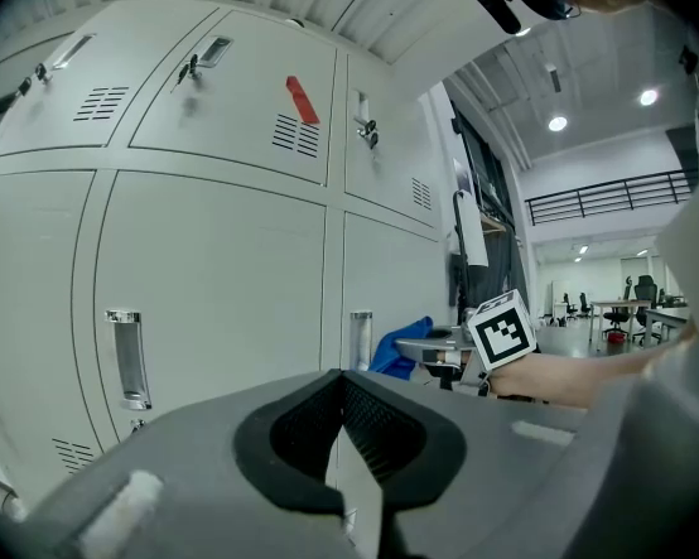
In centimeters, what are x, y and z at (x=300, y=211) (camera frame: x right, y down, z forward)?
(-6.1, -8.7, 22.8)

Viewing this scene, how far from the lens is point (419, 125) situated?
16.91 inches

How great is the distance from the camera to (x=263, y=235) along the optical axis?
20.0 cm

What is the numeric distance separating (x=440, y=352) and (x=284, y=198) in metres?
0.29

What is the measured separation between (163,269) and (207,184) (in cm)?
10.1

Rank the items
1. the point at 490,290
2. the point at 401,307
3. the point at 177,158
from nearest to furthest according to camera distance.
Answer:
the point at 177,158 < the point at 401,307 < the point at 490,290

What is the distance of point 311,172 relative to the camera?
0.24 meters

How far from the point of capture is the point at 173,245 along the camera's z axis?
0.473ft

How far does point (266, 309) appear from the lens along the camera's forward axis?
0.20 meters

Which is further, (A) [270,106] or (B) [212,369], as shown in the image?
(A) [270,106]

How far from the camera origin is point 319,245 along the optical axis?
242mm

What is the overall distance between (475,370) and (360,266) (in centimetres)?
20.8

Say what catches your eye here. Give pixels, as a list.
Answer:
- red tag [302, 99]

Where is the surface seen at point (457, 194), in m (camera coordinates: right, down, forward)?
(0.618, -0.480, 0.963)

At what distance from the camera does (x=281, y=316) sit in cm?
21.0

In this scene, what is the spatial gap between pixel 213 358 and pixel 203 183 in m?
0.19

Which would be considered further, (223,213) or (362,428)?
(223,213)

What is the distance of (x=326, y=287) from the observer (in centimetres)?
24.5
